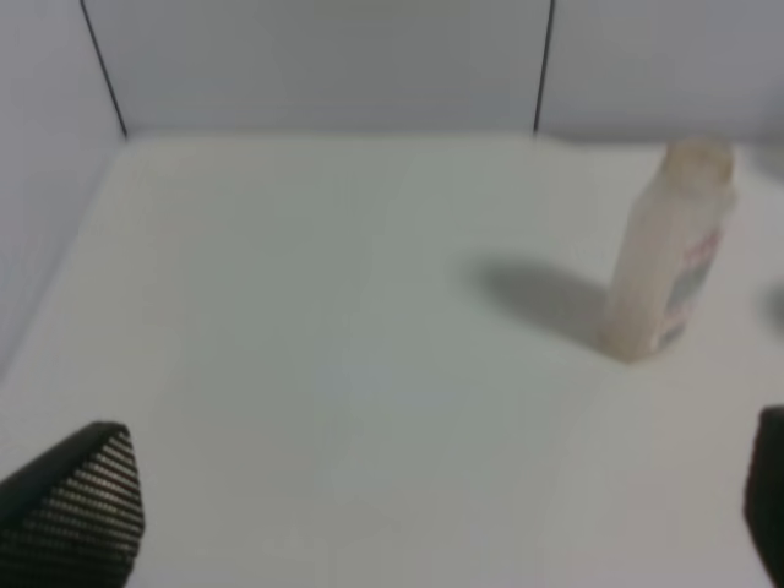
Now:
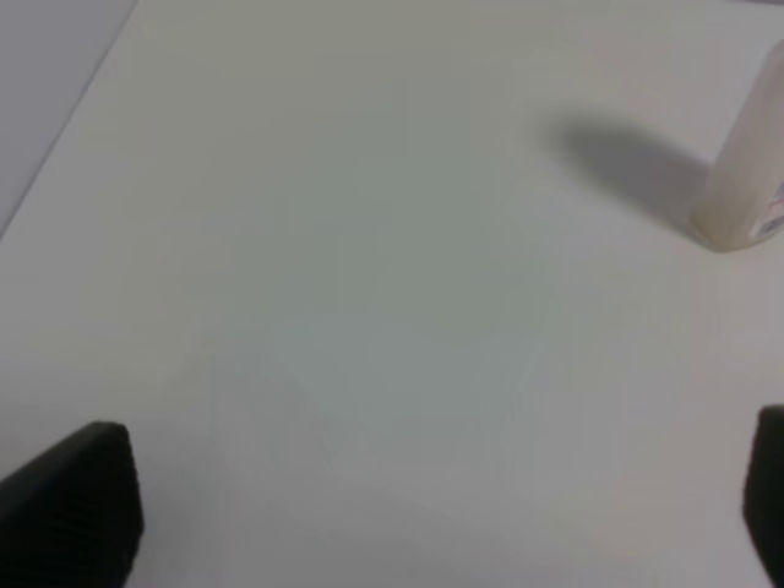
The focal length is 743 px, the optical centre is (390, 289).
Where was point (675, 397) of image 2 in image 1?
[607, 501]
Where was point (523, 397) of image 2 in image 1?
[474, 519]
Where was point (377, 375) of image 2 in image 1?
[339, 516]
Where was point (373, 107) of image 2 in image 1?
[310, 265]
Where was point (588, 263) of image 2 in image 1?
[517, 387]
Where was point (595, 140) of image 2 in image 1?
[509, 274]
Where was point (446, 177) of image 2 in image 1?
[382, 321]
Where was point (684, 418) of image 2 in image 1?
[617, 520]
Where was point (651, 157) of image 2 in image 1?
[559, 284]
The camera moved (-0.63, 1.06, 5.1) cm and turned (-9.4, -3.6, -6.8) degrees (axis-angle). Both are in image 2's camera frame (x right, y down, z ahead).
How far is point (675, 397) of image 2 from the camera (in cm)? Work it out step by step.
Same point in image 1: (607, 501)
Lens distortion: small
Corrected for the turn = (607, 501) rotated by (9.4, 3.6, 6.8) degrees = (631, 403)
Parallax in x = 631 - 675 = -44 px
Pixels from centre = 631 - 390 = 241 px
Depth = (focal length * move right - pixels from centre * move ahead) / parallax = (743 * (-0.63) - 241 * 5.1) / (-44) = (-468.09 - 1229.1) / (-44) = -1697.19 / (-44) = 38.6 cm
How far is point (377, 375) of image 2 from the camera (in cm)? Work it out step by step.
Same point in image 1: (339, 516)
Lens distortion: small
Corrected for the turn = (339, 516) rotated by (9.4, 3.6, 6.8) degrees = (368, 383)
Parallax in x = 368 - 377 = -9 px, too small to triangulate
Depth ~ 39.5 cm
